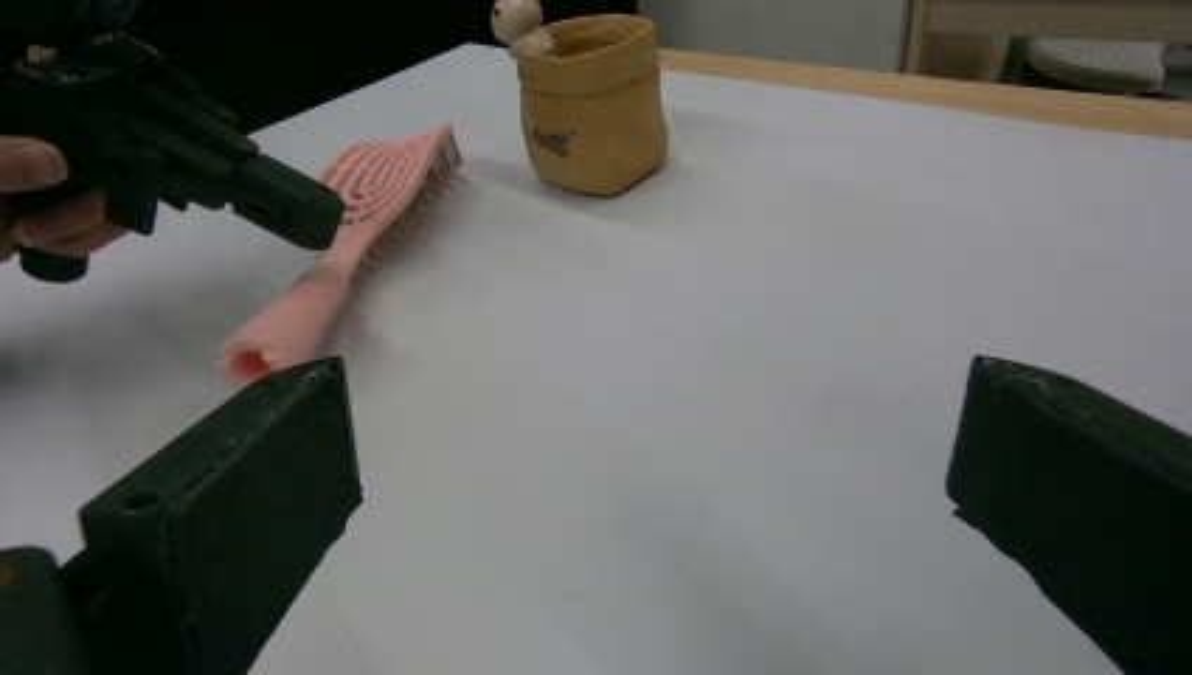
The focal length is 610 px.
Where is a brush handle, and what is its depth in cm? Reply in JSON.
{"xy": [274, 344], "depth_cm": 23.8}
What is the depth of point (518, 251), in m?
0.314
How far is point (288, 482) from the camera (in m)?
0.074
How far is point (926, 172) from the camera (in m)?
0.302
